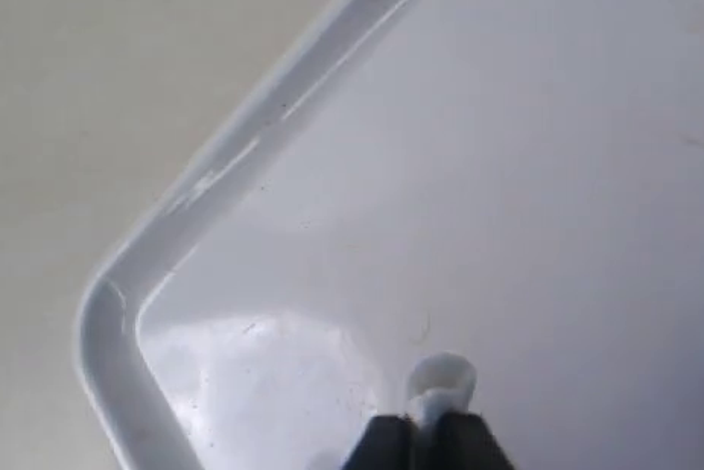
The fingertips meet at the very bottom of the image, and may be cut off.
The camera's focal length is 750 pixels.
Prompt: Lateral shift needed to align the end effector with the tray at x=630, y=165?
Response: The arm's lateral step to align the jaws with the tray at x=630, y=165 is 55 mm right.

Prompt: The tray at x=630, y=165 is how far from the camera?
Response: The range from the camera to the tray at x=630, y=165 is 198 mm.

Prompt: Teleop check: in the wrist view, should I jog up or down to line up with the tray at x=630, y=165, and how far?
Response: The up/down offset of the tray at x=630, y=165 from the tool axis, in the gripper's own frame, is 28 mm up.

